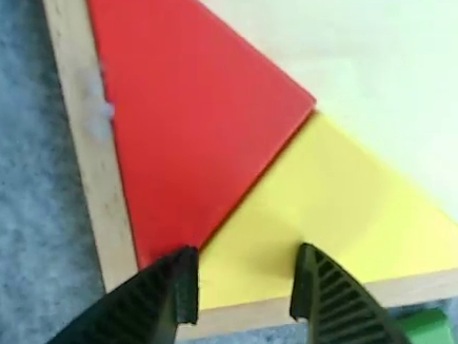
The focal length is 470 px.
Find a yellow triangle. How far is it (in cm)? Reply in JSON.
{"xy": [326, 193], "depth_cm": 11.9}
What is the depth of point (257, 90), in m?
0.11
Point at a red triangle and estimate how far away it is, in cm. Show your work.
Pixel: (207, 111)
Opposite edges: (106, 93), (269, 61)
Size in the image = √((269 − 106)² + (93 − 61)²) = 166 px
Physical size ≈ 3.8 cm
Depth = focal length × physical size / size in the image = 470 × 3.8 / 166 = 10.8 cm
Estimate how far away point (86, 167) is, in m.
0.11
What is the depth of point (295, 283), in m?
0.12
